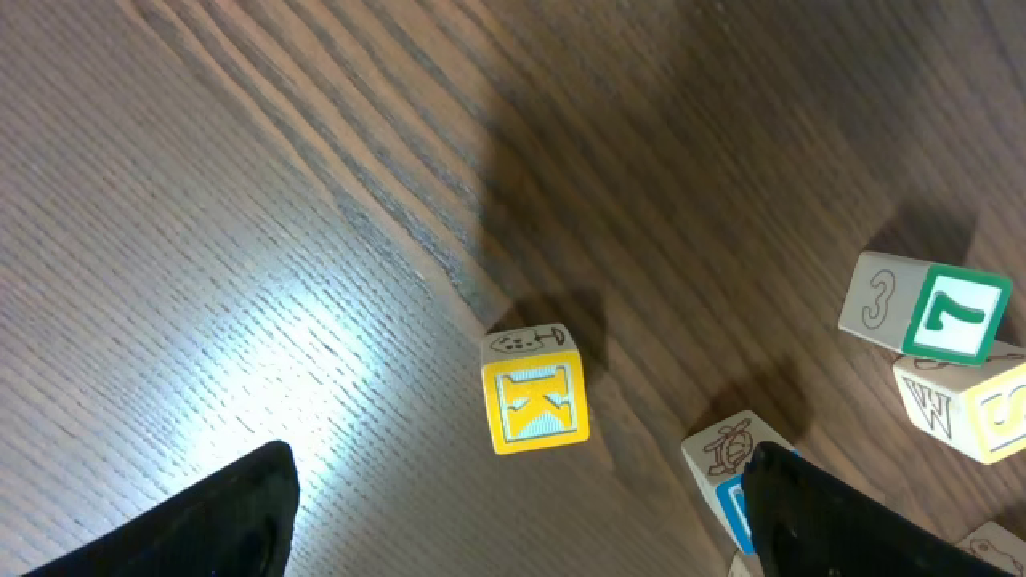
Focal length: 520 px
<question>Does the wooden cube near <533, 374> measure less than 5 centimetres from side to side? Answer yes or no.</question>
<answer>Yes</answer>
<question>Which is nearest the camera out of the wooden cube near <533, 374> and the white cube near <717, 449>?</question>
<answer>The wooden cube</answer>
